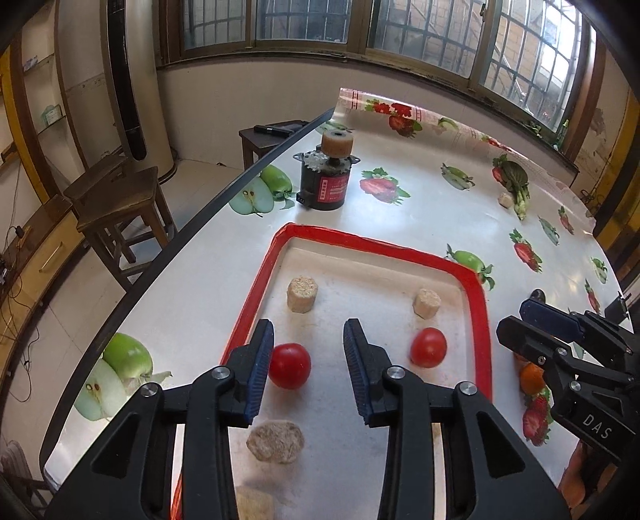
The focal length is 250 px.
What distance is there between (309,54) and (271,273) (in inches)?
50.15

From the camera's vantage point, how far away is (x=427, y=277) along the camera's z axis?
231 millimetres

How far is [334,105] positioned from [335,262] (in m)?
1.200

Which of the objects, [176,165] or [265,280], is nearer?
[265,280]

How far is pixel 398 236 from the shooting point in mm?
272

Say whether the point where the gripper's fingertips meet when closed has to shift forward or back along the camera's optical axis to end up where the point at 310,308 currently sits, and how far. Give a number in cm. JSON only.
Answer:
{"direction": "forward", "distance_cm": 7.0}

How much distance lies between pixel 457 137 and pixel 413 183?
23.0 cm

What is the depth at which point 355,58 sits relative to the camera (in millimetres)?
874

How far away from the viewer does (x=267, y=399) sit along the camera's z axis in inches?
6.18

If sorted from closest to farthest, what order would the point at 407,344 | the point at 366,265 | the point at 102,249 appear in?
1. the point at 407,344
2. the point at 366,265
3. the point at 102,249

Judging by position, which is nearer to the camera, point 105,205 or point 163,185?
point 105,205

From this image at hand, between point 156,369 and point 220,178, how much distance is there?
1.679 meters

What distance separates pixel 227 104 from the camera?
1282 mm

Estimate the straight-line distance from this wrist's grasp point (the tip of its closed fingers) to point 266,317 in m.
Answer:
0.077

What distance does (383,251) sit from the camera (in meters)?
0.225

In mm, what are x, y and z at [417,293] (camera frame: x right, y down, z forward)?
(99, 28, 206)

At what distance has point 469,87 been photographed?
79.6 cm

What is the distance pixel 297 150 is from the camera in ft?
1.122

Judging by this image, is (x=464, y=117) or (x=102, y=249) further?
(x=464, y=117)

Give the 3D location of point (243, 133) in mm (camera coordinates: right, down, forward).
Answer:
(-310, -619, 1045)

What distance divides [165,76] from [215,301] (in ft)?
6.348

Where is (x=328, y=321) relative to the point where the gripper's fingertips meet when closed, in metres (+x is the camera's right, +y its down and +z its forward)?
(0.017, 0.014, 0.070)

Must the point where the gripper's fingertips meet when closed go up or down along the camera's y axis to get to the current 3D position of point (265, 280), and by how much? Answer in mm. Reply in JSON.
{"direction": "up", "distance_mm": 20}

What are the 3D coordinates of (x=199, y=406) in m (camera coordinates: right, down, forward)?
(-0.033, 0.044, 0.060)

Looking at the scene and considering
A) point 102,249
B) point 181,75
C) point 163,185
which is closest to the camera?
point 102,249

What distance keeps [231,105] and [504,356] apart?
5.558 ft

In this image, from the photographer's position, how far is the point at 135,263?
1.095m
